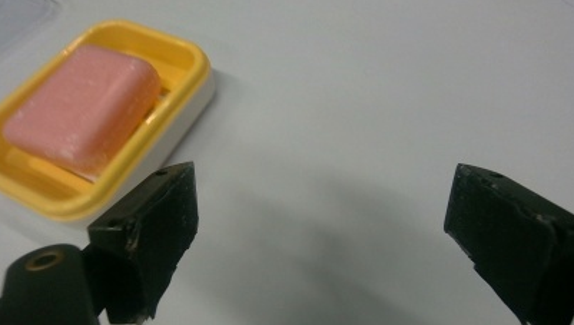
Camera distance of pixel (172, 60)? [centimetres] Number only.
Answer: 21.4
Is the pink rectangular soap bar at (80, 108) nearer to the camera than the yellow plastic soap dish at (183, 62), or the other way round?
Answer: pink rectangular soap bar
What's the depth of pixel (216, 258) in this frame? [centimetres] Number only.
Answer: 17.2
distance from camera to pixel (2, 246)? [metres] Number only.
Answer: 0.177
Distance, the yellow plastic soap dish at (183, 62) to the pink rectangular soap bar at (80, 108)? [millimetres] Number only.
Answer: 70
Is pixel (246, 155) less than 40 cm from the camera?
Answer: yep
